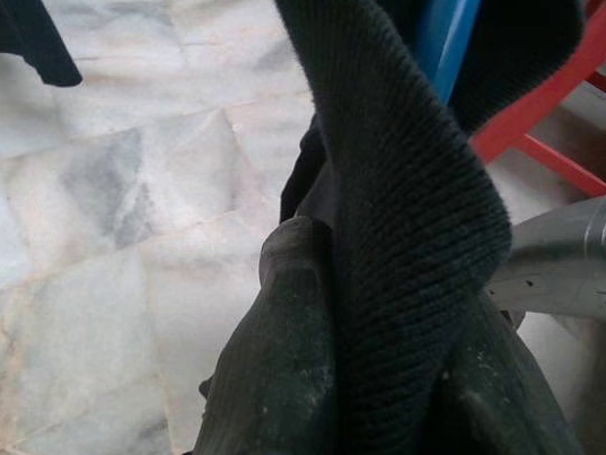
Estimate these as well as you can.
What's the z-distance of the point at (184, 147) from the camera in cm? It's about 91.3 cm away.
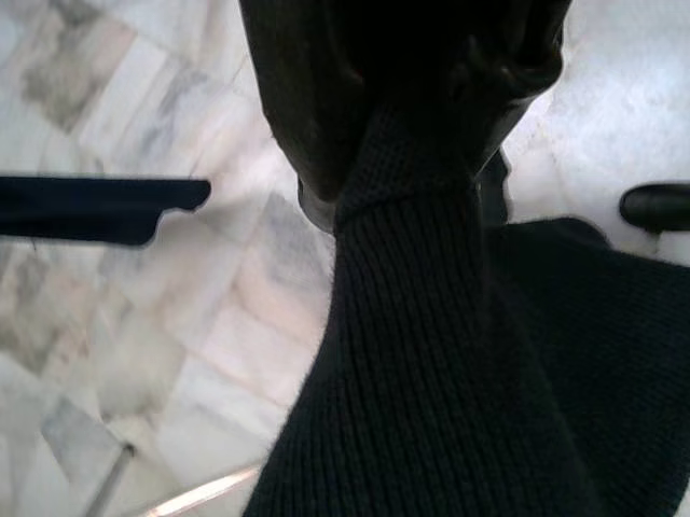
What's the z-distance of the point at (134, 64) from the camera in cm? It's about 96.8 cm away.
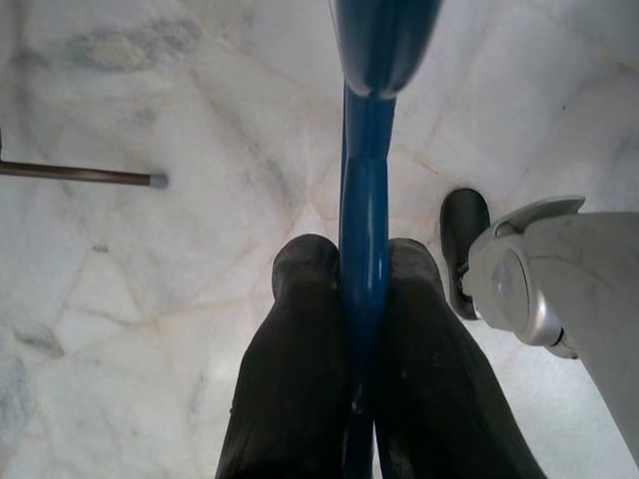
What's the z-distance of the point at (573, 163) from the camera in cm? It's about 55.2 cm away.
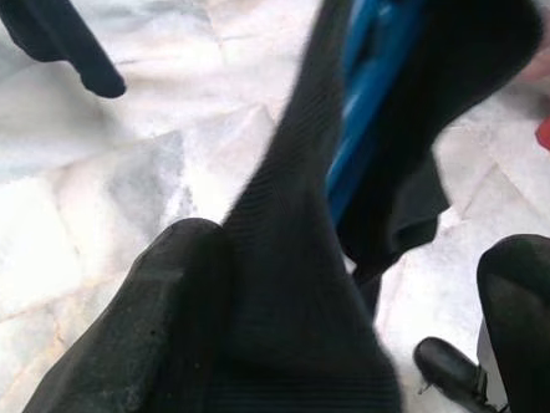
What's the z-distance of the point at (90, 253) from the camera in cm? It's about 86.1 cm away.
